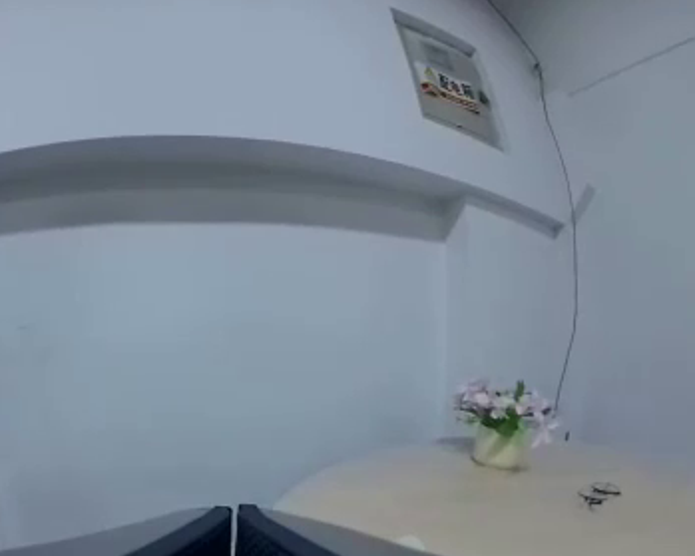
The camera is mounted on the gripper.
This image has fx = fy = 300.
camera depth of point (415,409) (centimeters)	103.8
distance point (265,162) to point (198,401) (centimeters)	69.4
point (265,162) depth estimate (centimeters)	84.2
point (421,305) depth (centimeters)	109.9
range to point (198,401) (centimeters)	67.5
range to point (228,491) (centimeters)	66.9
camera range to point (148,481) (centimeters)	56.0
